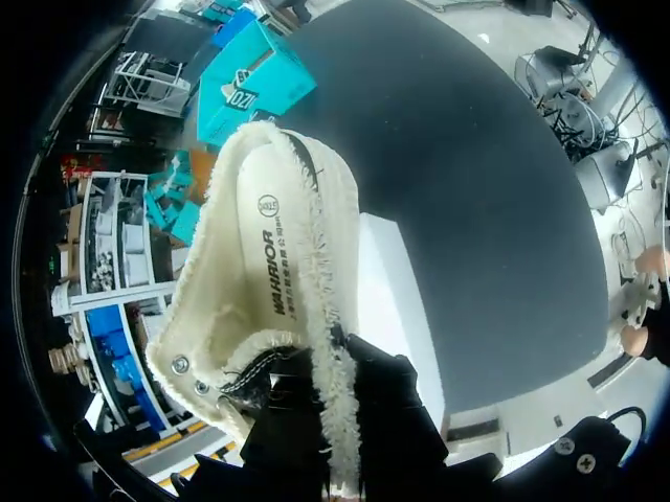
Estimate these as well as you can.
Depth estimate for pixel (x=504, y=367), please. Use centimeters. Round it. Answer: It's about 28 centimetres away.
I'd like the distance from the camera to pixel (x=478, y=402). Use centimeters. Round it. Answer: Pixel (x=478, y=402) sits about 29 centimetres away.
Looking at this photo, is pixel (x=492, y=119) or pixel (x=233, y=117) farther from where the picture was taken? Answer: Pixel (x=233, y=117) is farther.
